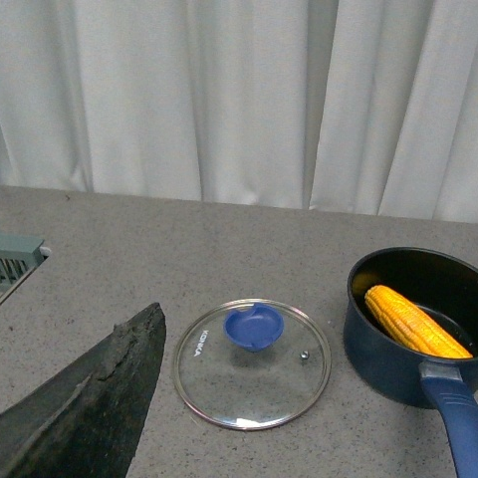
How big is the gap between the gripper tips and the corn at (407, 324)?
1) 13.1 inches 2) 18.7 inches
1)

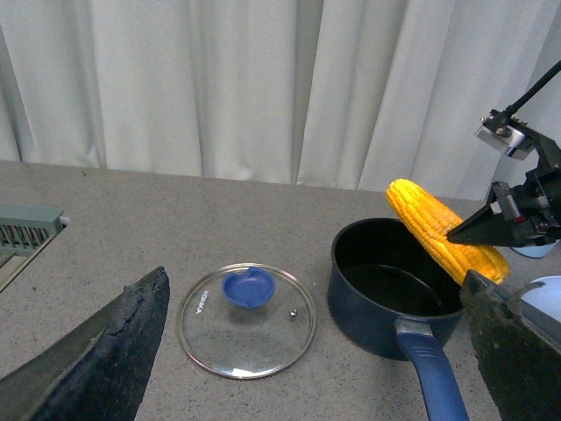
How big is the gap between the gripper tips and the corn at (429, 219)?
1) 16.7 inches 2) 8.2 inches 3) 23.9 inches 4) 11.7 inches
4)

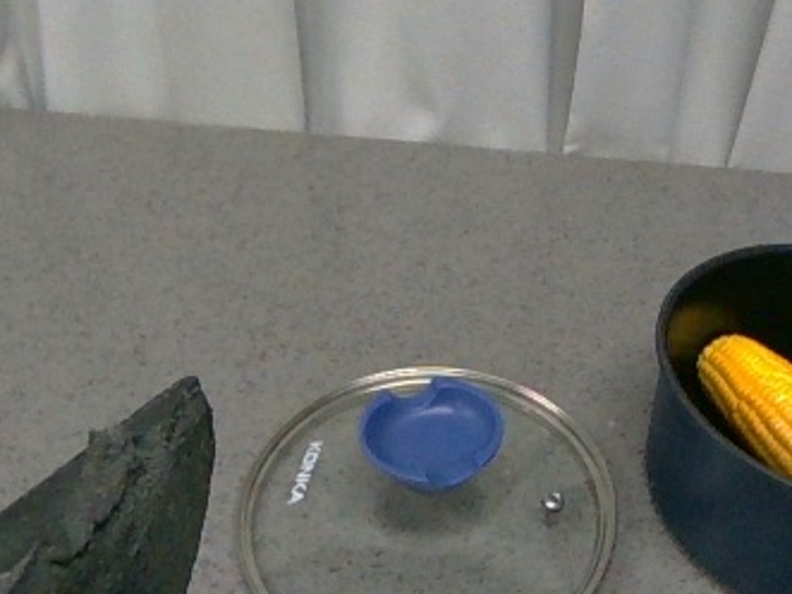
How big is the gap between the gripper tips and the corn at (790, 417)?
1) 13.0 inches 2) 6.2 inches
1)

